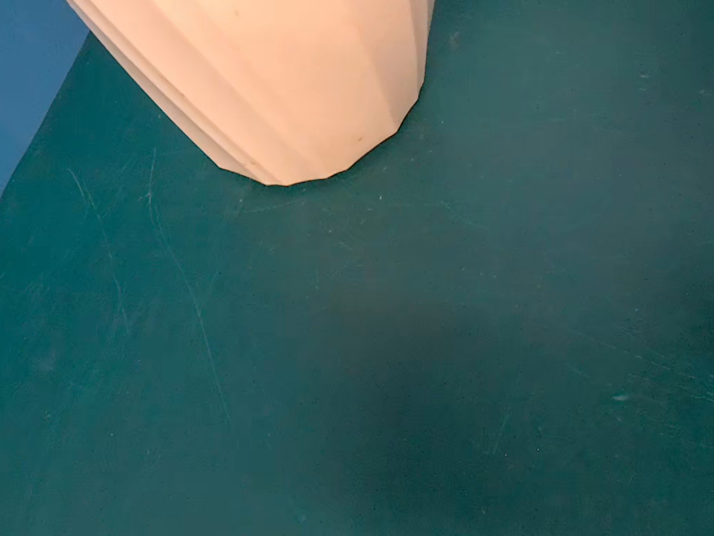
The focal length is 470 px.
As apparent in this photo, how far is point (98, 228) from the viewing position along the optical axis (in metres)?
0.28

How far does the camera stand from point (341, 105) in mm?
216

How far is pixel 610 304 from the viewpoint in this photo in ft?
0.68

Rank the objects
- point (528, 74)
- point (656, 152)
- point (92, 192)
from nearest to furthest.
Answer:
1. point (656, 152)
2. point (528, 74)
3. point (92, 192)

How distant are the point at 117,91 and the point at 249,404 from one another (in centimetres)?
23.4

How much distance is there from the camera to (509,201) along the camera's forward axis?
9.41 inches

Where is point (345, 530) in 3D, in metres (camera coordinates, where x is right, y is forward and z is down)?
(-0.005, 0.191, 0.104)

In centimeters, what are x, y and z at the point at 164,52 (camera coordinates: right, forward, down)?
(-6.9, 17.7, -7.2)

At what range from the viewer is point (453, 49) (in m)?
0.29

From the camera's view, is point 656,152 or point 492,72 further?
point 492,72

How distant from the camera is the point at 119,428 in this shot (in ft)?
0.76

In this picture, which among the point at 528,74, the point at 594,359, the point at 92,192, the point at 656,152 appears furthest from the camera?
the point at 92,192

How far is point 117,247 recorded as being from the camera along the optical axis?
0.28 metres

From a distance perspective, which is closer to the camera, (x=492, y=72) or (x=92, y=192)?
(x=492, y=72)

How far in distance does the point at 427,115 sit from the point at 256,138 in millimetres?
102

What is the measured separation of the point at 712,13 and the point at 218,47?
259mm

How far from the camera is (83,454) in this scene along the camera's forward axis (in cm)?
22.8

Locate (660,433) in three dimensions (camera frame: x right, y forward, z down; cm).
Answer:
(12.1, 18.4, 6.2)

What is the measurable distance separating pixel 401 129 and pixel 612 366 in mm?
157

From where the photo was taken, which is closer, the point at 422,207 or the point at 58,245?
the point at 422,207

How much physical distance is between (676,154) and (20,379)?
355mm

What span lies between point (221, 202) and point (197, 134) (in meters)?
0.05

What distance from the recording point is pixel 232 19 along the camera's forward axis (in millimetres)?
166
